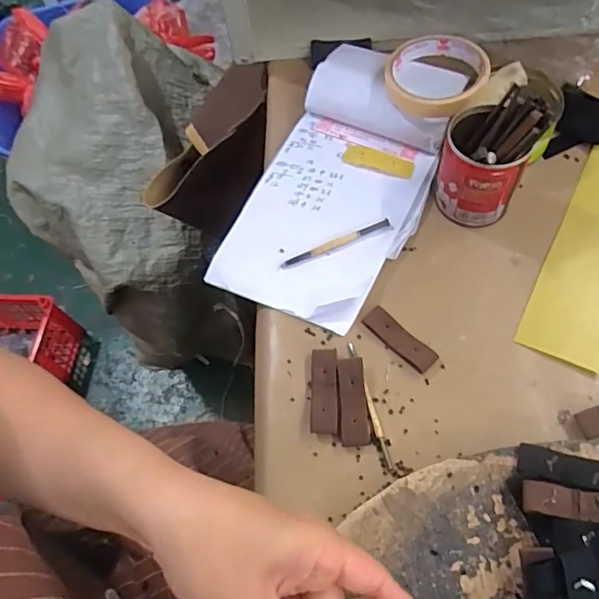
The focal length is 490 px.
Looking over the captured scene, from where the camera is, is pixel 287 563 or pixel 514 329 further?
pixel 514 329

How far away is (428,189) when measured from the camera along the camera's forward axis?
1.413 feet

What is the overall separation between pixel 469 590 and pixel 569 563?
0.193 ft

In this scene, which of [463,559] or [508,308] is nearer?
[463,559]

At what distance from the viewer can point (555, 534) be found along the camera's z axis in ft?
0.87

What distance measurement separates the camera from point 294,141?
0.46 meters

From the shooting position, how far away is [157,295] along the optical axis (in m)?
0.85

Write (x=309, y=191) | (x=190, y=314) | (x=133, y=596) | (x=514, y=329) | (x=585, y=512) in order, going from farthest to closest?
(x=190, y=314) → (x=309, y=191) → (x=514, y=329) → (x=133, y=596) → (x=585, y=512)

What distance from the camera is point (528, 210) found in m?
0.42

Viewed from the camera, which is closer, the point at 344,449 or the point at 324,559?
the point at 324,559

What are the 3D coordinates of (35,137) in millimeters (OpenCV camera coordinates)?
(-481, -293, 975)

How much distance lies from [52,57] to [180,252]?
466 mm

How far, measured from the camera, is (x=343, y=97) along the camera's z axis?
46.9 centimetres

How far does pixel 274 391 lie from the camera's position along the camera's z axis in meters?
0.36

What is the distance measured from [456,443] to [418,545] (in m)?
0.08

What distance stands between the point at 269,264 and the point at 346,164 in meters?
0.12

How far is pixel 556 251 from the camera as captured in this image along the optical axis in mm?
394

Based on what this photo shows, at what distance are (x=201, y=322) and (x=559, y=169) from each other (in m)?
0.65

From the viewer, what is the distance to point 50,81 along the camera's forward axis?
990mm

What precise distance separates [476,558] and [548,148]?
1.183ft

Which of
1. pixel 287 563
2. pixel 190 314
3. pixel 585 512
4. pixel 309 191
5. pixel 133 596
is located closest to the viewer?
pixel 287 563

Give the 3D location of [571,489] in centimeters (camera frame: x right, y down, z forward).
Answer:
(16.4, 11.5, 27.5)

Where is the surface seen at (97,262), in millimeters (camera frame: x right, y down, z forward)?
(-330, -58, 849)
